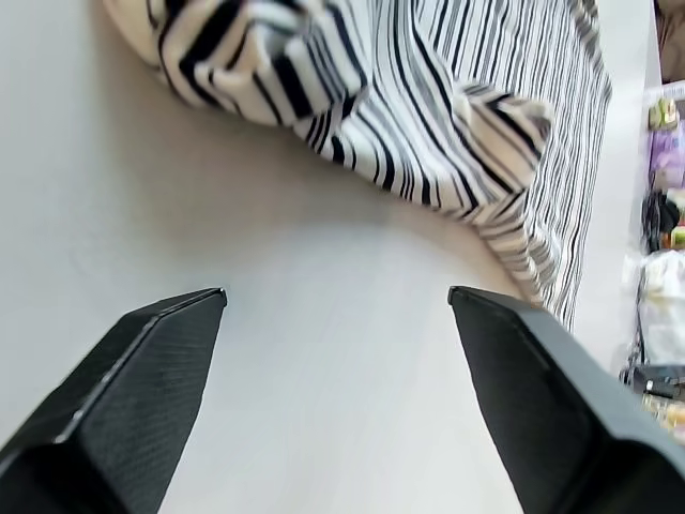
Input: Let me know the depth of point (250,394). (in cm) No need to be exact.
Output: Maybe 12 centimetres.
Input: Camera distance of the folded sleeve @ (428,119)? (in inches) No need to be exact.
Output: That's 6 inches.
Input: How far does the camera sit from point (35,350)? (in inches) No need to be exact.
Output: The depth is 3 inches.
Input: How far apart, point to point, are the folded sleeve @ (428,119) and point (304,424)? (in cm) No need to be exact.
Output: approx 14 centimetres
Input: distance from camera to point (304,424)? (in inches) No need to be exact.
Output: 5 inches.
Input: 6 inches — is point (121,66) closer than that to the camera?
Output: yes
